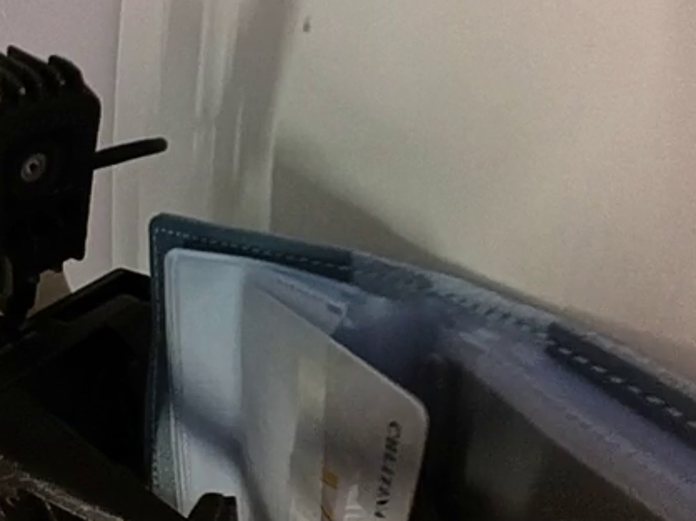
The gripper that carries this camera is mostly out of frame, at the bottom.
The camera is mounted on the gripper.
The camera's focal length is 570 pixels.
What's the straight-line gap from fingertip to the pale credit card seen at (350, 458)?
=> 0.020 m.
